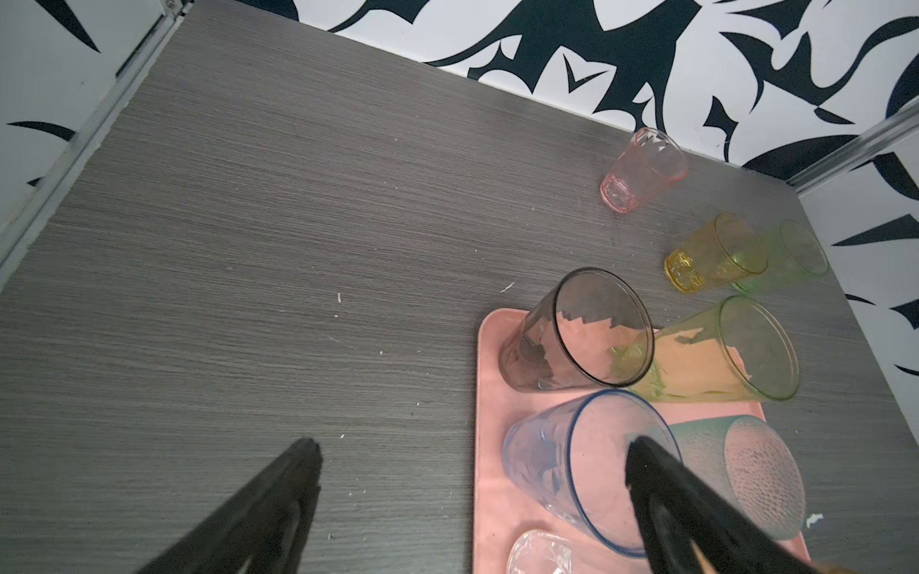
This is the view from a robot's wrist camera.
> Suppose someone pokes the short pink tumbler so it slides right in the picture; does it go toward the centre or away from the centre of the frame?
away from the centre
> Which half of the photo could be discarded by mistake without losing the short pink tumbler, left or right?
left
